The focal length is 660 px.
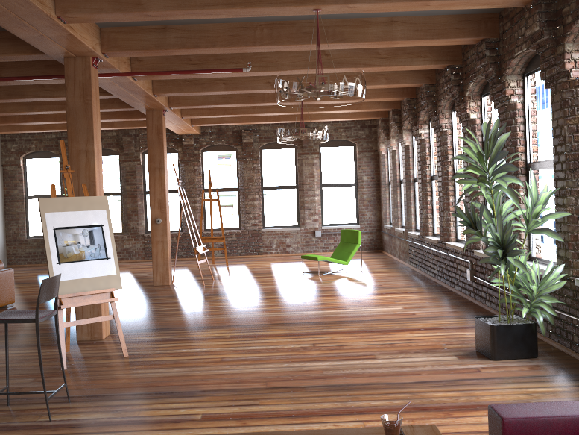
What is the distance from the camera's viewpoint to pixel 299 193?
16.5 metres

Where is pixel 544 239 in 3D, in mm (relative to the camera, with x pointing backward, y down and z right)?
(-6751, 227, 2600)

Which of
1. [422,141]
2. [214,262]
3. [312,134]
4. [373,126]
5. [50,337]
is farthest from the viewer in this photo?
[373,126]

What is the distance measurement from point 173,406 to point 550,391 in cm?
274

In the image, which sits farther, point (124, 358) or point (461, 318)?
point (461, 318)

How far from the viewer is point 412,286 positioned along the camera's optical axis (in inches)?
408

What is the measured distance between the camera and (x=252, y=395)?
501 cm

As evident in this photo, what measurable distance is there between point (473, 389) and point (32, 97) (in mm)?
7953

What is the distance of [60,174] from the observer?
16.5 metres

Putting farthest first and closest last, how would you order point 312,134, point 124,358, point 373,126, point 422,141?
point 373,126 → point 422,141 → point 312,134 → point 124,358

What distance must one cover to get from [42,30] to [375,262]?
9469 mm

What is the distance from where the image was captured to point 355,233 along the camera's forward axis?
12482 millimetres

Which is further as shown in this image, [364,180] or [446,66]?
[364,180]

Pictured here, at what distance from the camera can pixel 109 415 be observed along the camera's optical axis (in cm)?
466

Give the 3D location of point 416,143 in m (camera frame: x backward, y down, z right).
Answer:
(-12.83, -1.44, 2.47)

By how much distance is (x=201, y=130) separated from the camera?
641 inches

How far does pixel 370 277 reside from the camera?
11.7 meters

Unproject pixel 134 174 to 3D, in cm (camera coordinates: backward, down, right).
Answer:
(-1636, -106, -385)

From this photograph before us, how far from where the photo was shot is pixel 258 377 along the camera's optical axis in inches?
217

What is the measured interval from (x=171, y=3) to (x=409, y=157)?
8.08 m

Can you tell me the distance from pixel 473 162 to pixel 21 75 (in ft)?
19.6

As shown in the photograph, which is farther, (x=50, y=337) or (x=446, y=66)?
(x=446, y=66)

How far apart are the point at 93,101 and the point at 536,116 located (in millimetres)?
4720
